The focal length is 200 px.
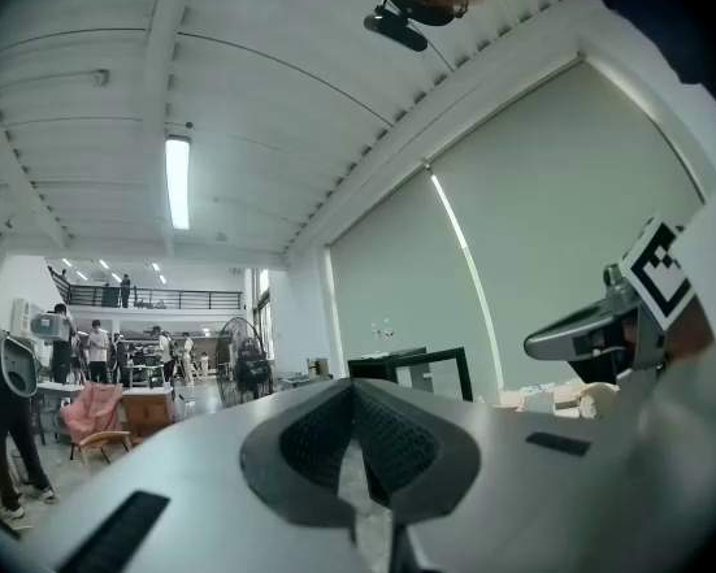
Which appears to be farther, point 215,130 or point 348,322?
point 348,322

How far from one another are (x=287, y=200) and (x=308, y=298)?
4.741ft

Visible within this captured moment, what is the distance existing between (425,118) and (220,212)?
8.435 ft

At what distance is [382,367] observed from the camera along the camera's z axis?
1.090 metres

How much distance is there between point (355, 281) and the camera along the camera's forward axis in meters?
2.411

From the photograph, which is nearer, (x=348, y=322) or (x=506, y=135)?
(x=506, y=135)

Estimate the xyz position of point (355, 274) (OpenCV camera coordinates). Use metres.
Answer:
(-0.032, -0.145, 2.417)

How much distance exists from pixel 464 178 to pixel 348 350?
225.1cm

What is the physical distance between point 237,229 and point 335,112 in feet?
6.994

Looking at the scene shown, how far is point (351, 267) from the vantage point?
248.8 cm

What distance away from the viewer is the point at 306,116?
4.285 feet

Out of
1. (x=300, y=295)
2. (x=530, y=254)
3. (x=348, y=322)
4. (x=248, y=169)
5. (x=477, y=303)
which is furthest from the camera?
(x=300, y=295)

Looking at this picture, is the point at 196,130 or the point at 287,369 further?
the point at 287,369

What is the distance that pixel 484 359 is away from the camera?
125.6cm

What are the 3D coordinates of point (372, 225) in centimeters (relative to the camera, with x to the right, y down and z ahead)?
(17.0, -71.5, 221.9)

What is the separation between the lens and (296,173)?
1905 mm

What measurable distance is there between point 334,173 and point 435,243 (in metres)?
1.393

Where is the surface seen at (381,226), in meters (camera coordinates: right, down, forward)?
(0.263, -0.665, 2.108)

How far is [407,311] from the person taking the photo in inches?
71.44

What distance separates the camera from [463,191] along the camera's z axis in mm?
1402

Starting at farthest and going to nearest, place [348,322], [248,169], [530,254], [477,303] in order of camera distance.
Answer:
[348,322]
[248,169]
[477,303]
[530,254]

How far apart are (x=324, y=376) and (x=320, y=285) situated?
122.0 centimetres

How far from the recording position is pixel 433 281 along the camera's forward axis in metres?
1.619
